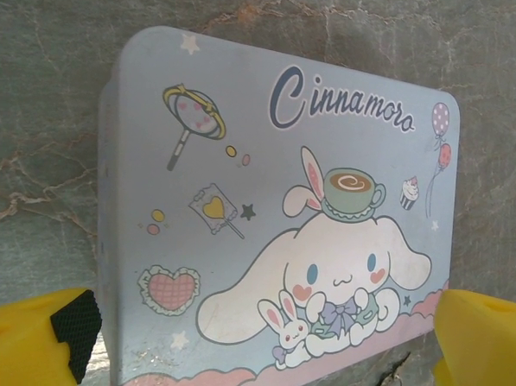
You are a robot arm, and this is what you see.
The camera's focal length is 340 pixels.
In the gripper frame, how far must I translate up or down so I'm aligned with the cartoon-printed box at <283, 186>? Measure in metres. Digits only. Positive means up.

0.016

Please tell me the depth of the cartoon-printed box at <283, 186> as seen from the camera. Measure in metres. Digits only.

0.124

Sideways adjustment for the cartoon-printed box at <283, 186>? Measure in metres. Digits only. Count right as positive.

0.006

